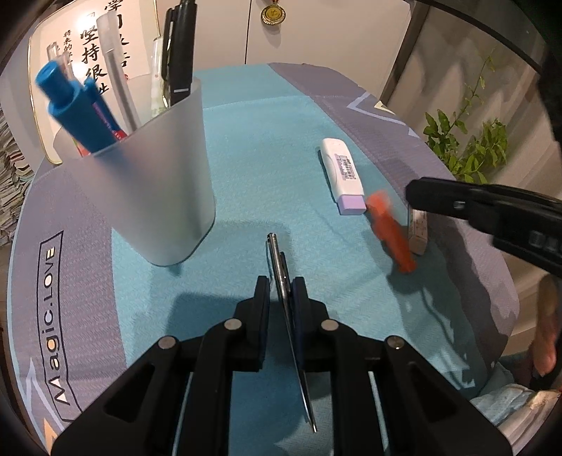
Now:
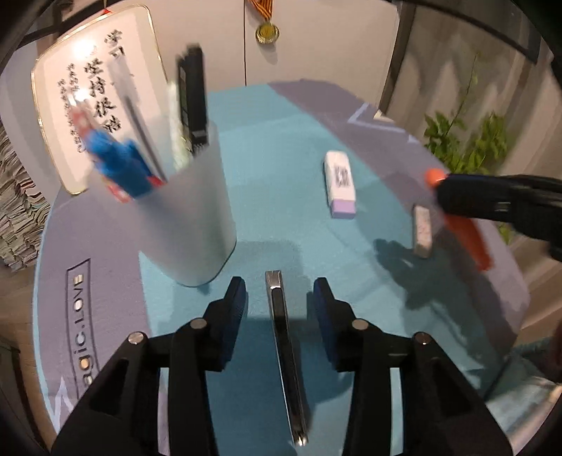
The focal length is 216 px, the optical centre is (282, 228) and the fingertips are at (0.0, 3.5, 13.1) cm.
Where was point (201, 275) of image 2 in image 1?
[173, 254]
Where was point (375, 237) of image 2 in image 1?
[367, 228]
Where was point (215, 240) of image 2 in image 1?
[189, 216]
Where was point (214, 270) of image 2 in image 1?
[188, 249]
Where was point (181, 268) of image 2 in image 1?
[149, 243]
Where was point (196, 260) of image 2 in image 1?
[167, 235]
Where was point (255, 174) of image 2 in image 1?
[246, 150]
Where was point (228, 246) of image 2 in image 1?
[204, 222]
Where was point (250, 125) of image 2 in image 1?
[245, 100]
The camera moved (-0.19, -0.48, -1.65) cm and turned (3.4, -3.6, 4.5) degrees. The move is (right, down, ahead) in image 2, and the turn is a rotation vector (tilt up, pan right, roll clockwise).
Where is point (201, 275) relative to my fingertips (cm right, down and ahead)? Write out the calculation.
Same point in image 1: (173, 254)
Lens distortion: too large to triangulate
Depth by eye ≈ 13.5 cm
Right of the camera ≈ -5.4 cm
Down from the camera ≈ 3.1 cm
From the fingertips = (right, down, depth) − fingertips = (-5.4, 3.1, 13.5) − (0.0, 3.5, 13.1) = (-5.4, -0.4, 0.4) cm
Between the fingers? no
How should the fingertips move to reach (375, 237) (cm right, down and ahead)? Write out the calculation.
Same point in image 1: (367, 228)
Lens distortion: small
With the camera's turn undone = (367, 228) rotated by (-3.4, 3.6, -4.5) degrees = (383, 234)
Shift in x = 383 − 375 = 8 px, too small to triangulate
Depth by eye ≈ 17.3 cm
Right of the camera ≈ 8.0 cm
Down from the camera ≈ 0.8 cm
From the fingertips = (right, down, depth) − fingertips = (8.0, 0.8, 17.3) − (0.0, 3.5, 13.1) = (8.0, -2.7, 4.2) cm
Between the fingers? no
